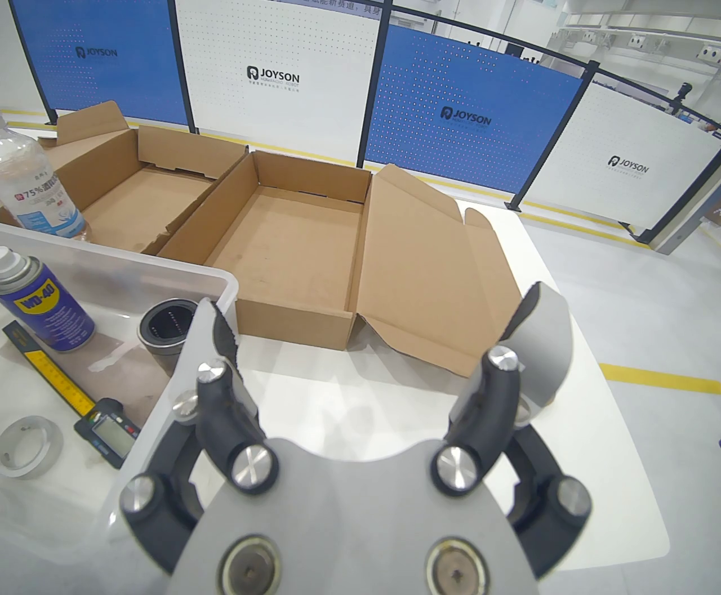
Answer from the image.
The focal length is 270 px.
Prompt: Tell me: the black cylinder near x=166, y=328 or the spot at x=395, y=180, which is nearer the camera?
Response: the black cylinder near x=166, y=328

Prompt: Of the spot at x=324, y=264 and the spot at x=437, y=174, which is a longer way from the camera?
Response: the spot at x=437, y=174

Prompt: At what distance from the camera does the spot at x=401, y=225 appear?
Response: about 402 mm

Prompt: Which one's further back, the spot at x=359, y=51 or the spot at x=361, y=391?
Response: the spot at x=359, y=51

Prompt: Please tell me the depth of the spot at x=627, y=74 as seen from the camera.
Response: about 2111 mm

Prompt: Straight-line distance, the spot at x=359, y=51 to the black cylinder near x=166, y=328?
Response: about 2297 mm

